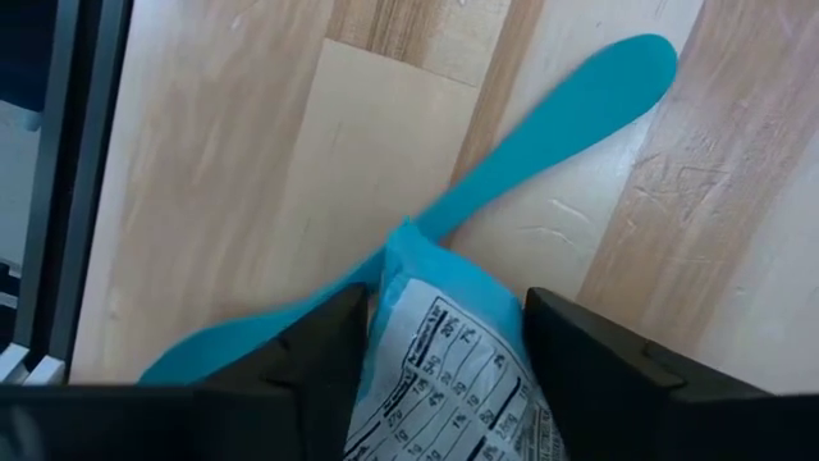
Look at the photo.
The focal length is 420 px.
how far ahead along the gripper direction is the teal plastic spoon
1.2 cm
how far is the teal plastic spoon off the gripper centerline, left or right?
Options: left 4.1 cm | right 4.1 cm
right 4.1 cm
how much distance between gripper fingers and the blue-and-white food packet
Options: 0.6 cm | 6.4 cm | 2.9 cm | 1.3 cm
2.9 cm
